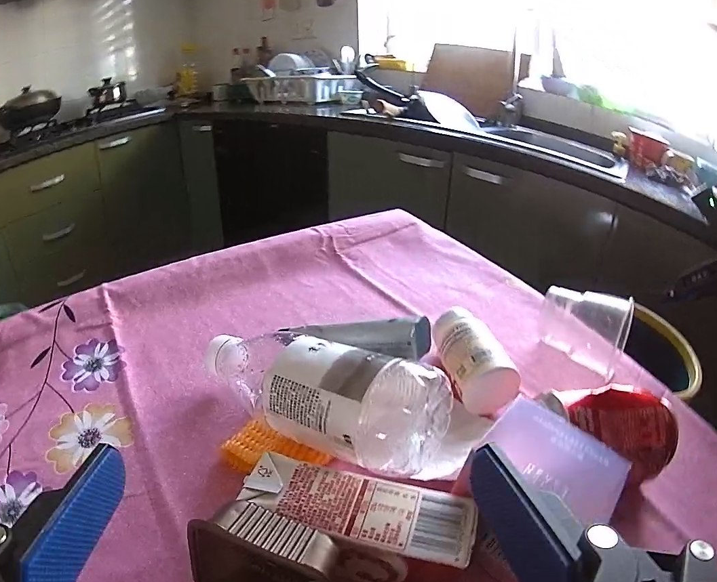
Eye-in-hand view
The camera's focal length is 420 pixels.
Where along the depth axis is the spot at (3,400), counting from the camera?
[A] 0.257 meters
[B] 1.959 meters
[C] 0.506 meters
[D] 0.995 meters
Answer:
A
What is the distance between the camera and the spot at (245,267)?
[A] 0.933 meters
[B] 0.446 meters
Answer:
B
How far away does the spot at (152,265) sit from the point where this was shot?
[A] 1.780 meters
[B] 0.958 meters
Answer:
A
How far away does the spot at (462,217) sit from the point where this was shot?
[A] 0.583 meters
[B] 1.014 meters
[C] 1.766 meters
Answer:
B
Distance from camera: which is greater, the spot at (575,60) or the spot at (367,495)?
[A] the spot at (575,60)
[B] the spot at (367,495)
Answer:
A
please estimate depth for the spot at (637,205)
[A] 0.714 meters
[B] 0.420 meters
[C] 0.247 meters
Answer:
A
